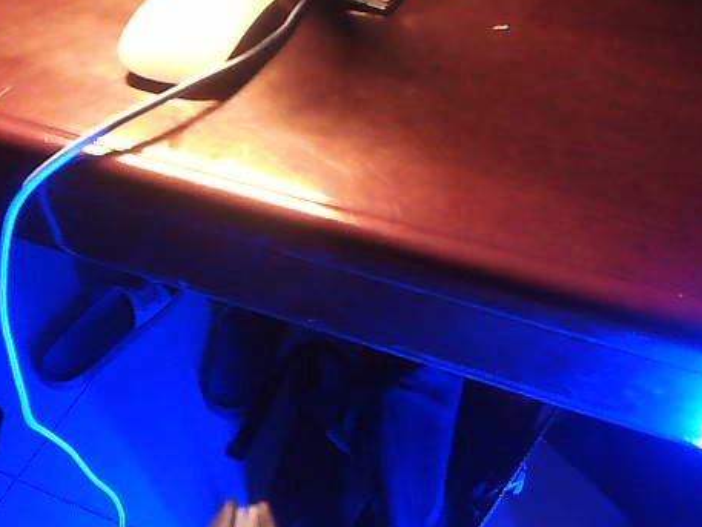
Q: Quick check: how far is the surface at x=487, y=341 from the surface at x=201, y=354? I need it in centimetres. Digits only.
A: 95.9
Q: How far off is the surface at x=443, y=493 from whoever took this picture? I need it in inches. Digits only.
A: 27.2
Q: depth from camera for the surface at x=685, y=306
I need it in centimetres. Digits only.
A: 24.8
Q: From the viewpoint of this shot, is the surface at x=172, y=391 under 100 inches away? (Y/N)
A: Y.
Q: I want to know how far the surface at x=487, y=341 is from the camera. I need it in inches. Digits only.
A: 10.7
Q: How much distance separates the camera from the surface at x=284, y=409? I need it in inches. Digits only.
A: 41.4
